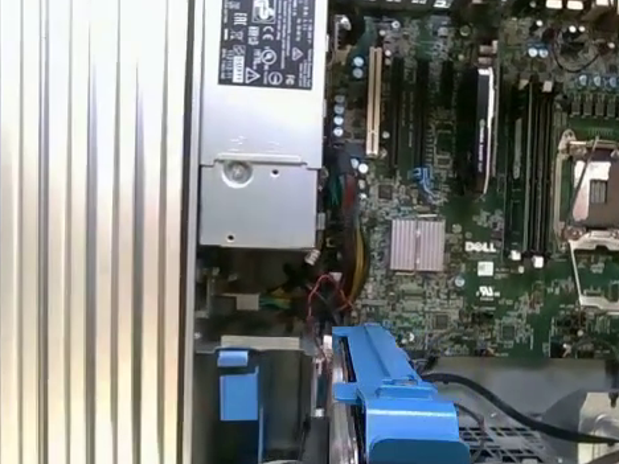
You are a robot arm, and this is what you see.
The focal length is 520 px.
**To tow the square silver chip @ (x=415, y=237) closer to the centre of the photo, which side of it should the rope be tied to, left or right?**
left

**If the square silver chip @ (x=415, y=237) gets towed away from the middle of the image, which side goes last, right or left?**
left

